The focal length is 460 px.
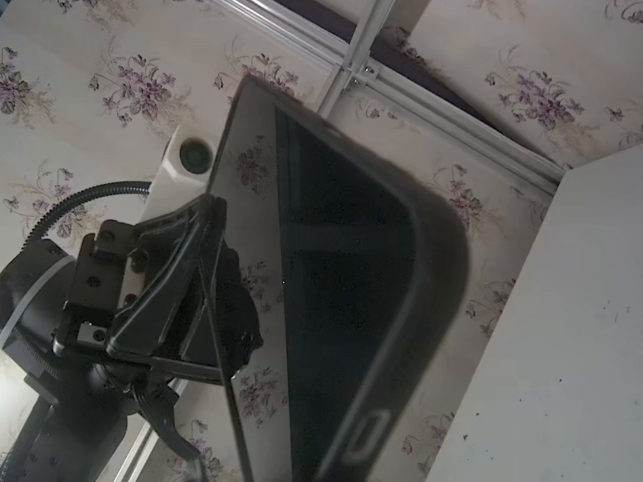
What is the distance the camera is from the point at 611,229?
601 millimetres

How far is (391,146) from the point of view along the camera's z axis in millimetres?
802

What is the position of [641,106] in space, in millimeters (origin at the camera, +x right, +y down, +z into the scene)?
(389, -157, 618)

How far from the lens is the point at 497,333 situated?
71.5 centimetres

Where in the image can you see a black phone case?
[431, 272]

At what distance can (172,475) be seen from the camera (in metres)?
0.689

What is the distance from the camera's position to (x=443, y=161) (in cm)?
81.4

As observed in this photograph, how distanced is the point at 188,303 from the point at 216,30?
67.9cm

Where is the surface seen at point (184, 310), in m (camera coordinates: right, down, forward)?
(-0.066, 0.031, 0.213)

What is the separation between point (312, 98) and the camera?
2.579 feet

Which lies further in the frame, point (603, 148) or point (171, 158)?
point (603, 148)

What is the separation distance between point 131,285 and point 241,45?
64.8cm

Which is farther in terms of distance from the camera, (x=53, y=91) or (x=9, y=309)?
(x=53, y=91)

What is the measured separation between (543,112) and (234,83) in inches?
19.02

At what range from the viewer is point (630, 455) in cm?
42.8

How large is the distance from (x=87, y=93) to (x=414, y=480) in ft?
2.600

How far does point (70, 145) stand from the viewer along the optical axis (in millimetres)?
712

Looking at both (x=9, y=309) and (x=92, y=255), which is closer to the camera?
(x=92, y=255)
